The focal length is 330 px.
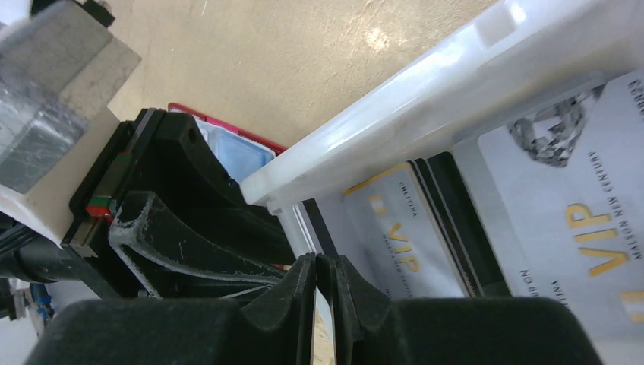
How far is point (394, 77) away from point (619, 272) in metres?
0.105

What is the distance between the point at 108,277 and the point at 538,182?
175mm

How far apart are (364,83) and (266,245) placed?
0.105 metres

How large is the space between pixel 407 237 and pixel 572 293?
0.067 meters

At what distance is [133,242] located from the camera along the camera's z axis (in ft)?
0.374

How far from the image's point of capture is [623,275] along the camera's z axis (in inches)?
4.49

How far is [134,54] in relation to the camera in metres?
0.099

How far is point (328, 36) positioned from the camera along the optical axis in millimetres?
189

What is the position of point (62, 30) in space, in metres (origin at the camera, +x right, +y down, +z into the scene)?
(-0.069, -0.040, 0.084)

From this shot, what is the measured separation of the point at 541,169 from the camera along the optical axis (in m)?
0.124

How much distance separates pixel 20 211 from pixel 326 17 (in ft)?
0.544

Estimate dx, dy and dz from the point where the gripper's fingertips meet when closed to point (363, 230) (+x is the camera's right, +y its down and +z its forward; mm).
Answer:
(20, -4, 24)

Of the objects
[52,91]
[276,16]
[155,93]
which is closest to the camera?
[52,91]

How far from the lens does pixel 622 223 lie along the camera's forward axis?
0.112 m

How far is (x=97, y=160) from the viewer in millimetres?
132

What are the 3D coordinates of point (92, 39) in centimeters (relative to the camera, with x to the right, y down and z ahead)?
(-6.5, -4.1, 9.0)

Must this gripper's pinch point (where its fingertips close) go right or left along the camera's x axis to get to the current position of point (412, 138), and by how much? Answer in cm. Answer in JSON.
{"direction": "right", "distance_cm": 3.4}

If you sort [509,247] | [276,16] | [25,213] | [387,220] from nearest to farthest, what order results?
1. [25,213]
2. [509,247]
3. [387,220]
4. [276,16]

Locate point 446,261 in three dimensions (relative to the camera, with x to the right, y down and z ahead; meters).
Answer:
(0.055, 0.035, 0.152)

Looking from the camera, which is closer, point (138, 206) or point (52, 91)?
point (52, 91)

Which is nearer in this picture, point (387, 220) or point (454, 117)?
point (454, 117)

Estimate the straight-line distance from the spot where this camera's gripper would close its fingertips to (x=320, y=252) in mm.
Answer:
4

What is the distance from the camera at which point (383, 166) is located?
0.150 m

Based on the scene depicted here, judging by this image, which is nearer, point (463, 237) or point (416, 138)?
point (416, 138)

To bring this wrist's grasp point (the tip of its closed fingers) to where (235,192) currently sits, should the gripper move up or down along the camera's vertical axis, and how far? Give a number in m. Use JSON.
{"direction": "up", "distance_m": 0.024}

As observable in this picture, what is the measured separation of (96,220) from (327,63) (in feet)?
0.461

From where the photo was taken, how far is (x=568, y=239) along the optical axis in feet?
0.400
